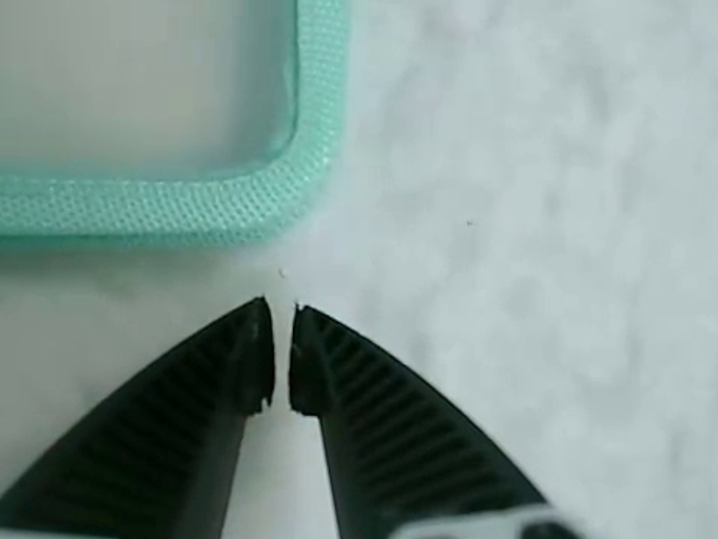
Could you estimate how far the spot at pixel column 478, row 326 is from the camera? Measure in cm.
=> It's roughly 15.2 cm from the lens.
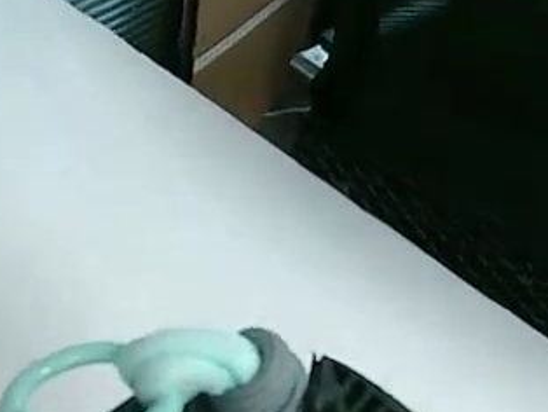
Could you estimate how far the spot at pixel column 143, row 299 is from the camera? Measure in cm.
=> It's roughly 36.4 cm from the lens.
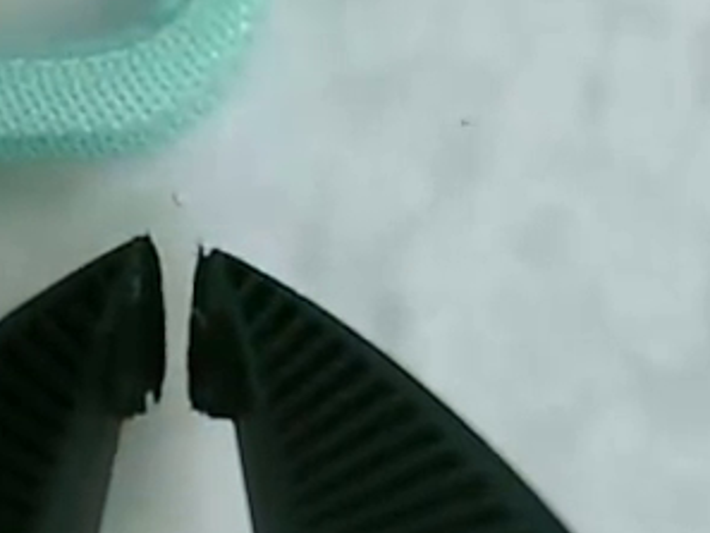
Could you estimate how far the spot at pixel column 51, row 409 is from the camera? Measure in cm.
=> It's roughly 10.5 cm from the lens.
